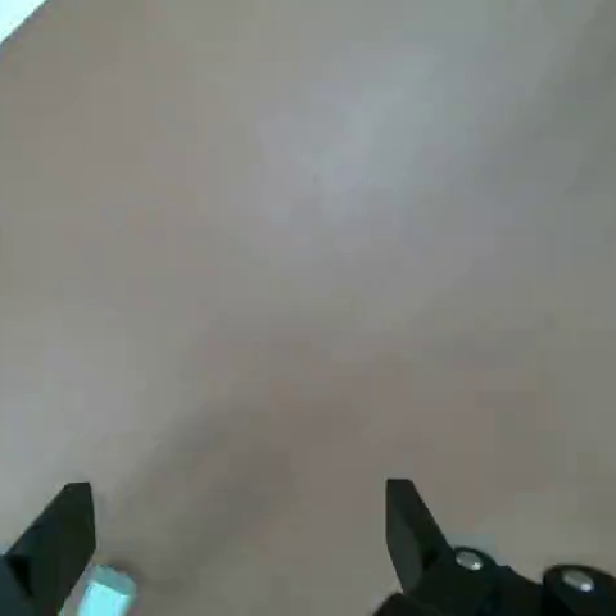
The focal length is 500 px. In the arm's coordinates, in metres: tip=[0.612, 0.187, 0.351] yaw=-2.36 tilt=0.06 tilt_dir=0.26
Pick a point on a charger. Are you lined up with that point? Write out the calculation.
Charger: at (104, 592)
Where the gripper would land: (281, 335)
Offset right in the picture ≈ -0.181 m
Offset up in the picture ≈ -0.260 m
Picture right, in the arm's axes = (cos(yaw), sin(yaw)) = (cos(-2.36), sin(-2.36)) = (-0.710, -0.704)
Picture up, in the arm's axes = (-sin(yaw), cos(yaw)) = (0.704, -0.710)
Move = offset right * picture right + offset up * picture up = -0.181 * (-0.710, -0.704) + (-0.260) * (0.704, -0.710) = (-0.055, 0.312) m
New position = tip + move = (0.612, 0.187) + (-0.055, 0.312) = (0.557, 0.499) m
Distance to move = sqrt((-0.055)^2 + 0.312^2) = 0.317 m
Lined up (within 0.02 m)? 0.317 >= 0.02, so no
